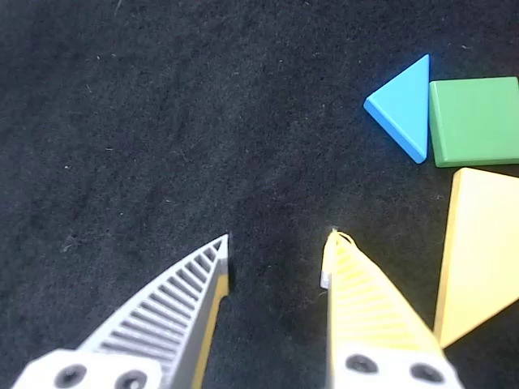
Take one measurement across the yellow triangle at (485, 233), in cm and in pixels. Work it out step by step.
True size ≈ 5.8 cm
Opposite edges: (474, 328), (493, 172)
Size in pixels = √((493 - 474)² + (328 - 172)²) = 157 px
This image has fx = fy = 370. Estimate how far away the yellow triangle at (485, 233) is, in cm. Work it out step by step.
Depth = focal length × true size / size in pixels = 370 × 5.8 / 157 = 13.7 cm
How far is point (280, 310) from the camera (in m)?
0.141
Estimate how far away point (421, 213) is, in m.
0.146
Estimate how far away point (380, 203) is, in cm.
14.7
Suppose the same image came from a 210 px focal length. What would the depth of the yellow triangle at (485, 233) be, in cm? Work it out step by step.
Depth = focal length × true size / size in pixels = 210 × 5.8 / 157 = 7.8 cm
